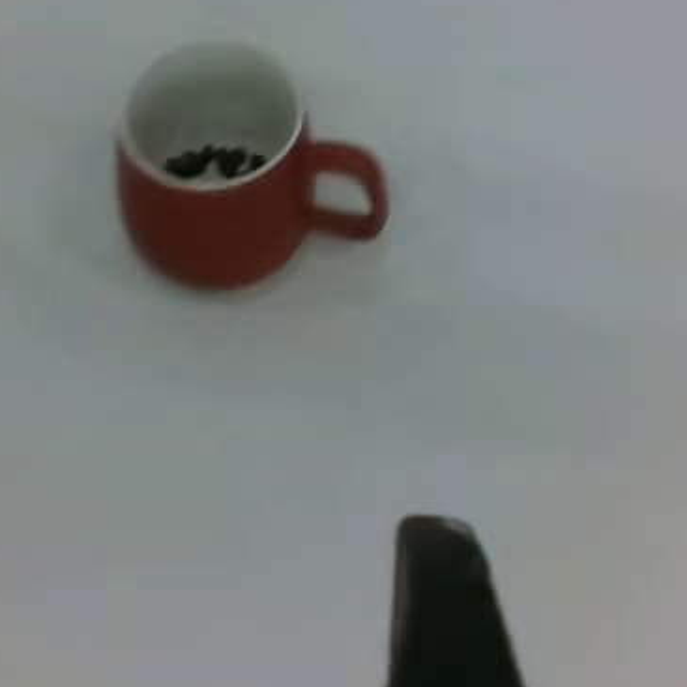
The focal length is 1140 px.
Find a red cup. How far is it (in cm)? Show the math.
Pixel: (212, 210)
Endpoints: (194, 45), (280, 266)
Size in the image = √((280 - 194)² + (266 - 45)²) = 237 px
Actual size ≈ 10.8 cm
Distance = focal length · actual size / size in the image = 1140 · 10.8 / 237 = 51.9 cm
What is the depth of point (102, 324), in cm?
53.1
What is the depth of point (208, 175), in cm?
54.2
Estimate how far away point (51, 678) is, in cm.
45.6
